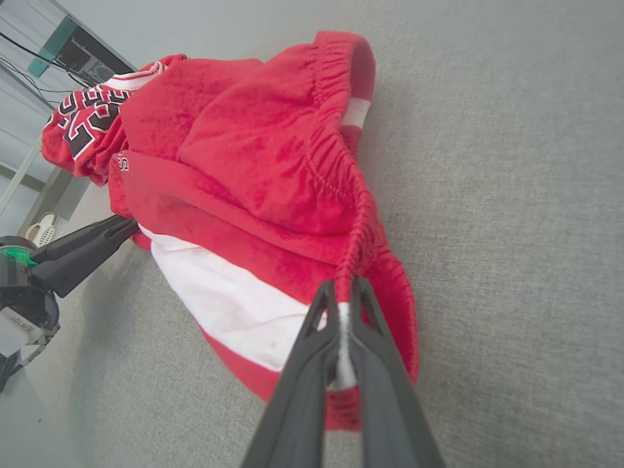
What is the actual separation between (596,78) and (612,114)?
0.022 meters

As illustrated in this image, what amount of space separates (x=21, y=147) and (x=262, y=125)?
2.205 m

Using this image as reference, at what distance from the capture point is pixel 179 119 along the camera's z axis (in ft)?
0.627

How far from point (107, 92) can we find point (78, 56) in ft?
3.372

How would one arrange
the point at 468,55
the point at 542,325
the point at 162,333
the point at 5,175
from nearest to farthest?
1. the point at 542,325
2. the point at 468,55
3. the point at 162,333
4. the point at 5,175

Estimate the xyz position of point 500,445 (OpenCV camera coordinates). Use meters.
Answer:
(0.058, 0.065, 0.092)

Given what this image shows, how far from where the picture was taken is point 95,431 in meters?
0.229

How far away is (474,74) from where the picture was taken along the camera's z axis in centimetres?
16.1

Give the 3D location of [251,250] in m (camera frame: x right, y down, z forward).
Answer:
(-0.027, 0.008, 0.149)

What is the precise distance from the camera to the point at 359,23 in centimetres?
25.3

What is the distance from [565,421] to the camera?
0.085 meters

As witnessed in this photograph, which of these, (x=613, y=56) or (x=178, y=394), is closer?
(x=613, y=56)

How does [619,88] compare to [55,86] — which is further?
[55,86]

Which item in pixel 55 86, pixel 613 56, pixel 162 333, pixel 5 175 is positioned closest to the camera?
pixel 613 56

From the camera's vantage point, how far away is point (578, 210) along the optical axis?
106 mm

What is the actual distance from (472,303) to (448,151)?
0.074 m

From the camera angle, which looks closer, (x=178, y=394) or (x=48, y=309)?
(x=178, y=394)

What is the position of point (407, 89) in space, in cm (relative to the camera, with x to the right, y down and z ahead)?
(5.6, -8.5, 18.4)

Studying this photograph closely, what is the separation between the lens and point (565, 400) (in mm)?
87

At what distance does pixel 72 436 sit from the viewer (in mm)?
247

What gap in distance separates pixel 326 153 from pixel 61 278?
0.221 metres

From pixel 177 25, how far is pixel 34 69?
734 millimetres

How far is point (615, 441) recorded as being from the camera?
0.077m
